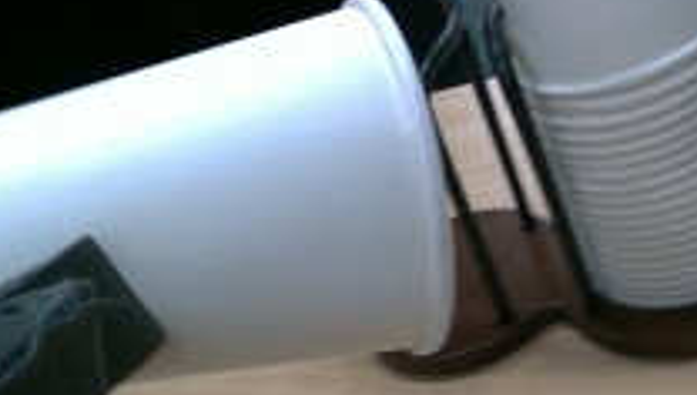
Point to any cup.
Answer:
column 182, row 222
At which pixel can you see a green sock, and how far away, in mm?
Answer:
I can't answer that: there isn't a green sock in the photo.
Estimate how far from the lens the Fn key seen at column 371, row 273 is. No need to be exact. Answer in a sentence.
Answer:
I can't find the Fn key in this picture.
